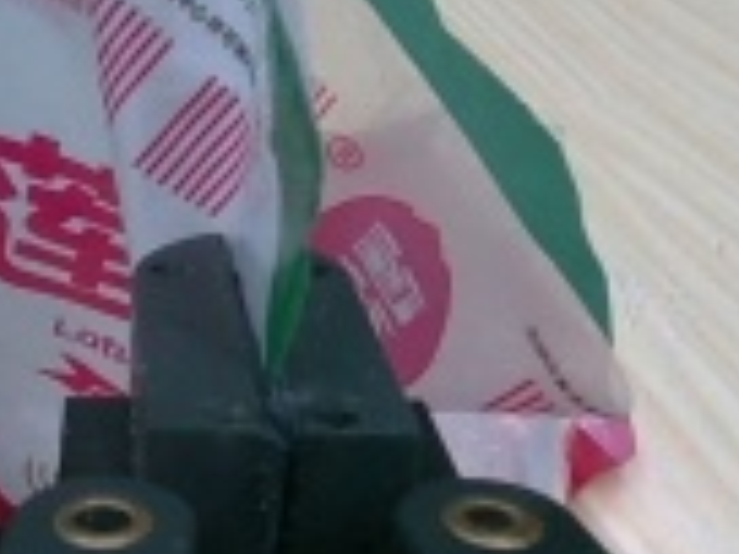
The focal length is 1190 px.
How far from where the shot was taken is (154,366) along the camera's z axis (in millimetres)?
84

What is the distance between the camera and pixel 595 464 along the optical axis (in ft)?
0.824

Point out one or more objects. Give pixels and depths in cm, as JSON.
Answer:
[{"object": "packet", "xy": [67, 19], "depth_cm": 9.4}]

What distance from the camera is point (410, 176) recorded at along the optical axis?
0.141 m

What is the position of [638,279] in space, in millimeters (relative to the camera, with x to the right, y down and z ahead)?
(61, 0, 295)

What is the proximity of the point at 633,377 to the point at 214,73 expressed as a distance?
0.196m

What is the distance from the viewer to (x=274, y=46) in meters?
0.100

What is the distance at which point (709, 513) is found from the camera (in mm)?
254

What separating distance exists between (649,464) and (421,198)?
13.6 cm

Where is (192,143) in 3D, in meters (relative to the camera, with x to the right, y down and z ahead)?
(-0.015, -0.011, 0.099)

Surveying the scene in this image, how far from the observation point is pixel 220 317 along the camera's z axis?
0.299 feet

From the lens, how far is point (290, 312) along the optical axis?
0.098 m

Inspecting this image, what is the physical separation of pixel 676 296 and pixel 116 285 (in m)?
0.201

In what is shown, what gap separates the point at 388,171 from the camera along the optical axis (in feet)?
0.462

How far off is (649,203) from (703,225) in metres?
0.013
